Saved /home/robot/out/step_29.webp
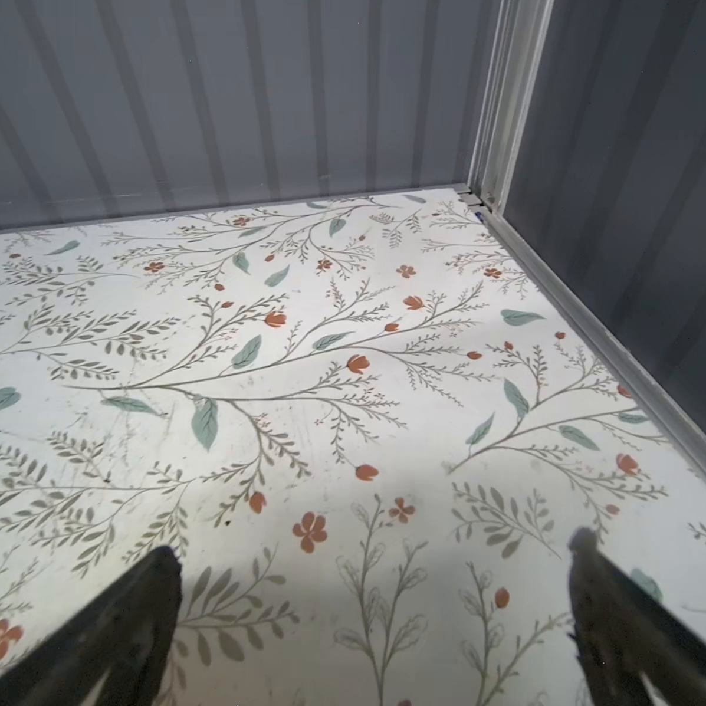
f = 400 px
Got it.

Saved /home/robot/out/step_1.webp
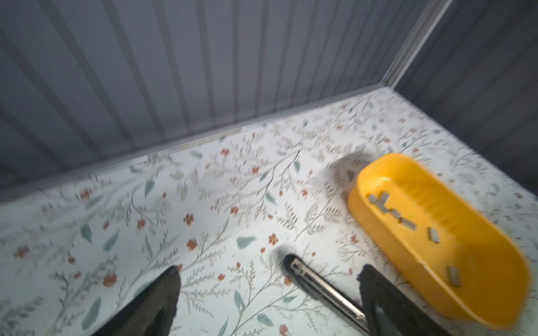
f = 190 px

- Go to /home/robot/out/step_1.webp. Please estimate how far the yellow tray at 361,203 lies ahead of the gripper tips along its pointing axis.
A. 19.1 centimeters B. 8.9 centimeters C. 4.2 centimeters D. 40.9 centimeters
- A
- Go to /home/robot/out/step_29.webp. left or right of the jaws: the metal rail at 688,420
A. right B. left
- A
